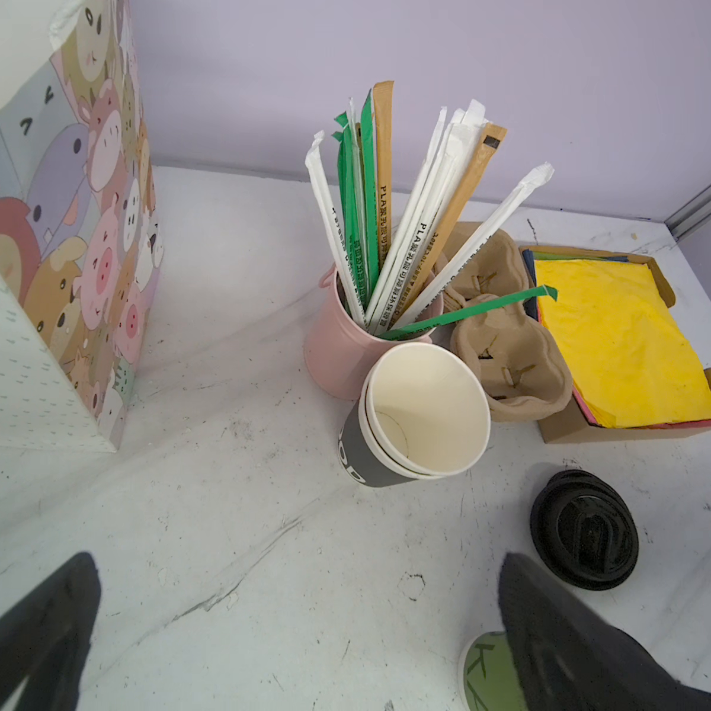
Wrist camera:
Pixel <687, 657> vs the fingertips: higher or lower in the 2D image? Lower
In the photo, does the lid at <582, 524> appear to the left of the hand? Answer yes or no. No
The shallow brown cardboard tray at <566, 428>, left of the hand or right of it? Right
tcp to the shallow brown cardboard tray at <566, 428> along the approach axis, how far Approximately 0.261 m
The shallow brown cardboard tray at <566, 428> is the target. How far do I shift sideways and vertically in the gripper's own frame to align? Right 0.260 m and down 0.157 m
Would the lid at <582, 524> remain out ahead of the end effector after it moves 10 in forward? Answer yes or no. No
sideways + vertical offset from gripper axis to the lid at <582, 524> Right 0.250 m and down 0.207 m
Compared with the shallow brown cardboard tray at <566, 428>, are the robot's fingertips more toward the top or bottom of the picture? Bottom
